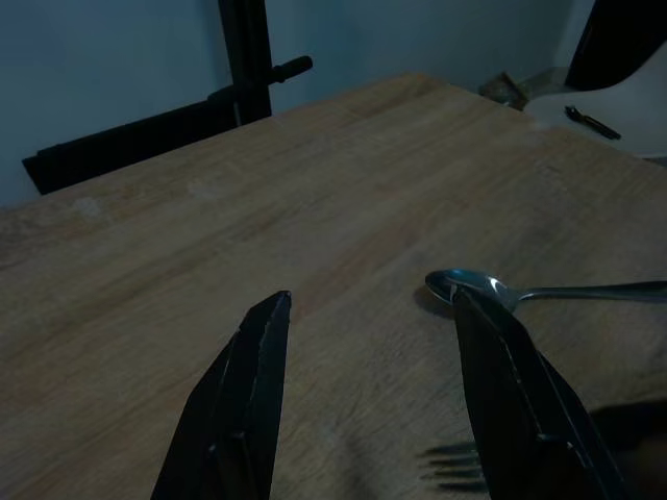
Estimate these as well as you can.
How far is it from the spot at (121,368) over to the spot at (312,441)? (in cm) Leave out the unit.
Answer: 11.9
How far is it from the spot at (454,102) over to the spot at (488,346)? (in cm) Leave out the unit.
Answer: 46.8
How far is it from the spot at (617,132) over to the spot at (282,368)? (in cm) Leave out the unit.
Answer: 116.8
Do you think the spot at (282,368) or the spot at (478,107) is closer to the camera?
Answer: spot at (282,368)
depth from camera for the spot at (488,346)
(in cm) Leave out the unit.
Answer: 8.5
